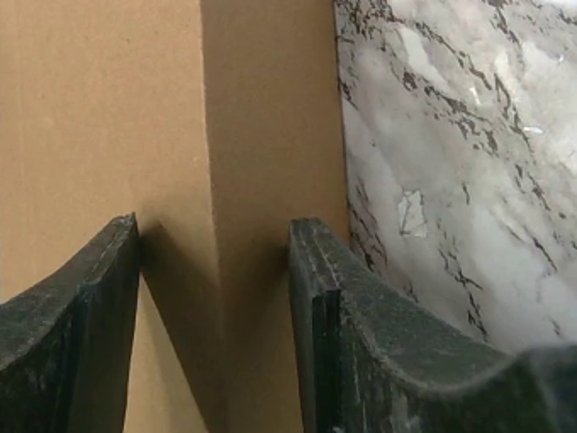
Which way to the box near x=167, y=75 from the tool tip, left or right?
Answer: That's left.
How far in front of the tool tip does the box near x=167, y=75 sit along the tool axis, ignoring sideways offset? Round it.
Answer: Around 0.02 m forward.
